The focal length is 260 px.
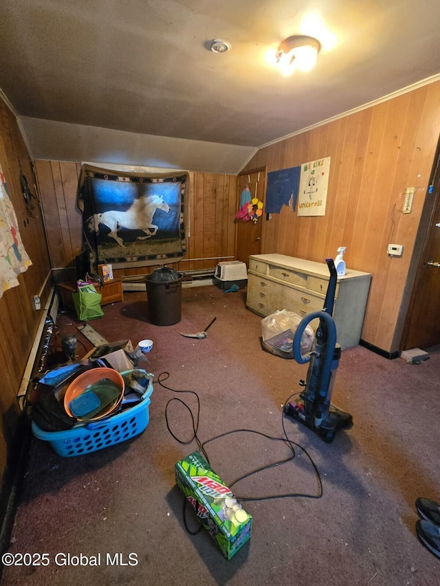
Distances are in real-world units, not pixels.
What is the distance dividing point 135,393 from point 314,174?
2867mm

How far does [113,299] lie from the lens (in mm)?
3637

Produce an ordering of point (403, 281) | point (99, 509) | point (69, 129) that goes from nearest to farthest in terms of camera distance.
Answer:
point (99, 509) → point (403, 281) → point (69, 129)

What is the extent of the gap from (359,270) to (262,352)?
4.11 ft

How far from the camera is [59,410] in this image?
1.27 metres

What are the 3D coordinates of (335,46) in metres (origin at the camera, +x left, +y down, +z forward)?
(-0.68, -1.45, 1.51)

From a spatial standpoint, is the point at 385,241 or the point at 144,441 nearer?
the point at 144,441

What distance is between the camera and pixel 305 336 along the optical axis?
2424 mm

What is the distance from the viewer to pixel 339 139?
8.59 ft

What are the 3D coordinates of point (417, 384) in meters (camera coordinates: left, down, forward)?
(-1.56, 0.72, 2.03)

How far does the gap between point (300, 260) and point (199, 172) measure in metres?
2.41

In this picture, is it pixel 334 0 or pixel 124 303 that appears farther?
pixel 124 303

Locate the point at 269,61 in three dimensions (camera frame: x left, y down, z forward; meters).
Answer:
(-0.33, -1.52, 1.69)

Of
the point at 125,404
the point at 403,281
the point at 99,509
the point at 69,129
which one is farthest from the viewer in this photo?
the point at 69,129

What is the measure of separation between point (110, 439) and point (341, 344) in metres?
2.08

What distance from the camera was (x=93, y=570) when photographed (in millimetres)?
956

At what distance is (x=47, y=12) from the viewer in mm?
1284

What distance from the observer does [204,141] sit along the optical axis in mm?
3631

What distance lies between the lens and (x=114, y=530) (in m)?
1.08

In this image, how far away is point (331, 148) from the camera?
8.89 feet

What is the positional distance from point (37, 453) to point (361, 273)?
9.15 feet

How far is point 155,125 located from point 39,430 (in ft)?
10.3

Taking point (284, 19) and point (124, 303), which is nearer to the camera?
point (284, 19)
